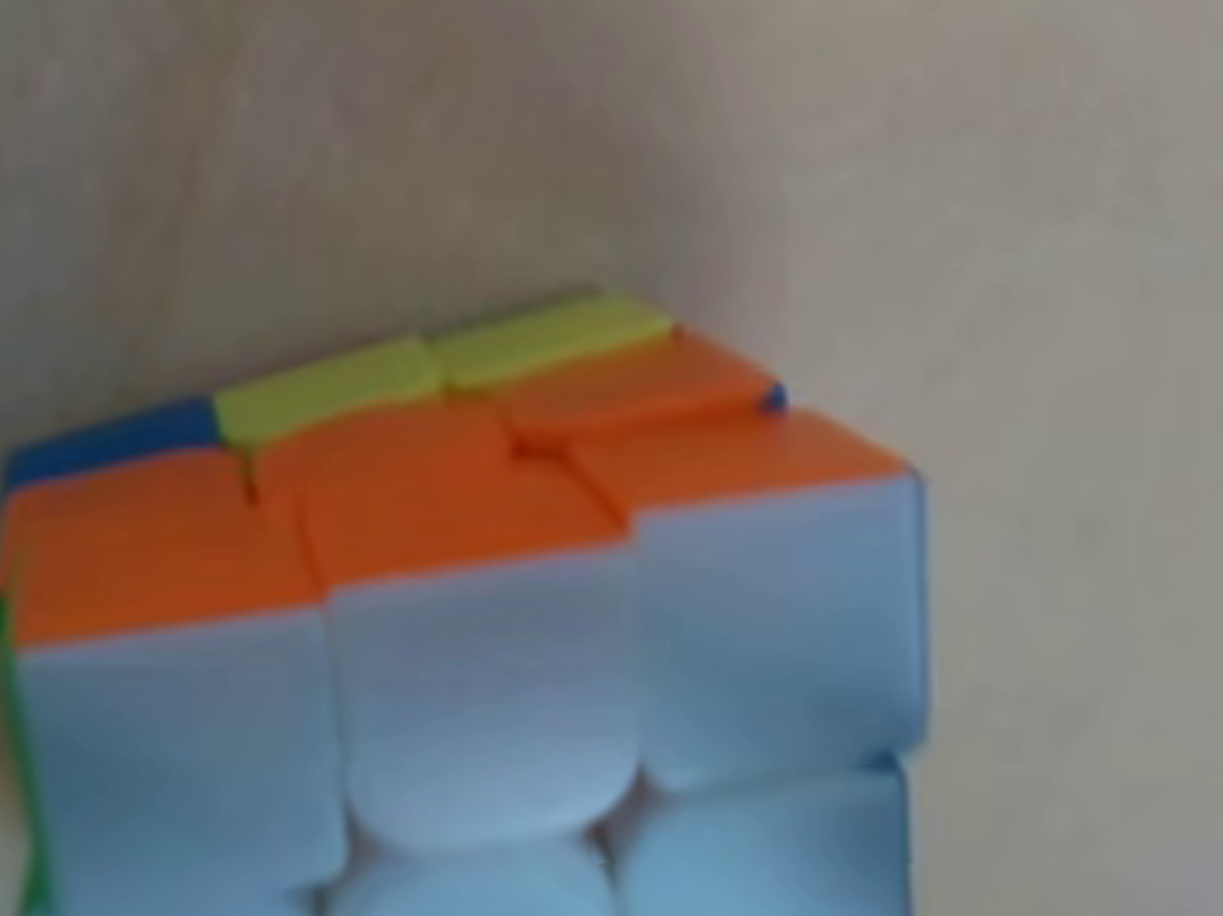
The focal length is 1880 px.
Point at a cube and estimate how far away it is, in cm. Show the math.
Location: (472, 898)
Edges: (37, 865), (906, 785)
Size in pixels = sqrt((906 - 37)^2 + (865 - 785)^2) = 873 px
Actual size ≈ 5.1 cm
Distance from the camera = focal length * actual size / size in pixels = 1880 * 5.1 / 873 = 11.0 cm
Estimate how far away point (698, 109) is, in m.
0.159
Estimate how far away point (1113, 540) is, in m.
0.176
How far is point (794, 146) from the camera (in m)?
0.161
